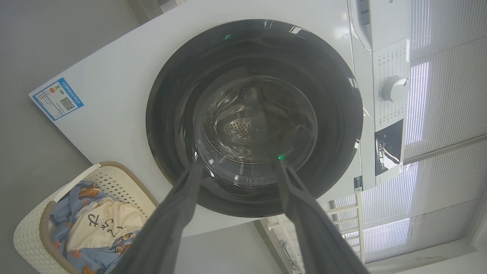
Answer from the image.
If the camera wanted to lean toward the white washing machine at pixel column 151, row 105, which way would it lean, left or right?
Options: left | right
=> left
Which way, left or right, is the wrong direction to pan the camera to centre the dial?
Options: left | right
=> left
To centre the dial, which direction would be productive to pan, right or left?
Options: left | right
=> right
